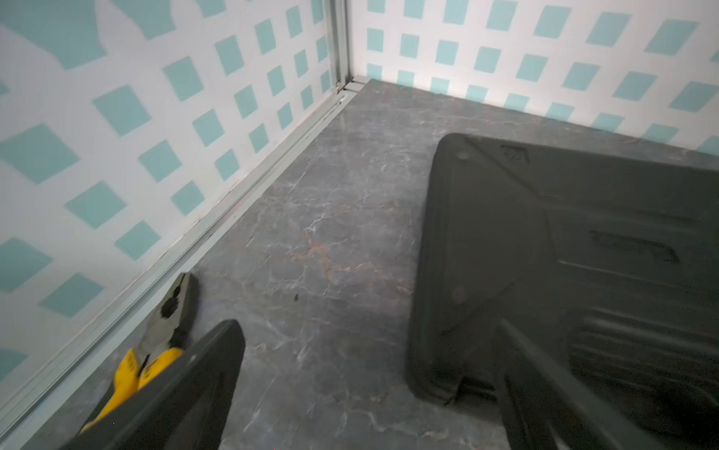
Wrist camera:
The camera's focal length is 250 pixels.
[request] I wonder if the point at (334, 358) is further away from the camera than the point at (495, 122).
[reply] no
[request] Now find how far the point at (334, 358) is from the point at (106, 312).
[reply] 22.9 cm
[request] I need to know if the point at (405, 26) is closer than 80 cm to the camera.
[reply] yes
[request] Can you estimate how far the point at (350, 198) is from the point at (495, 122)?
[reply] 25.4 cm
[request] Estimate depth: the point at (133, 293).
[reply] 23.9 cm
